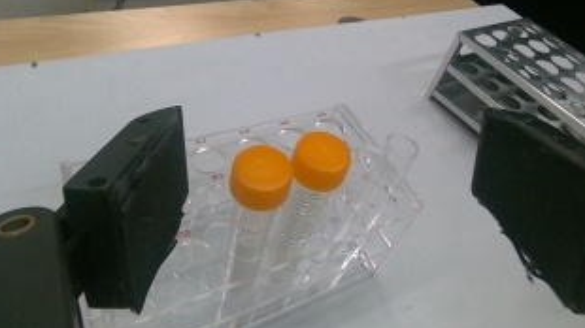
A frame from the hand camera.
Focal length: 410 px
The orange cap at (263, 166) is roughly 0.8 in across.
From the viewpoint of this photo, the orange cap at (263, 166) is 5.4 in away.
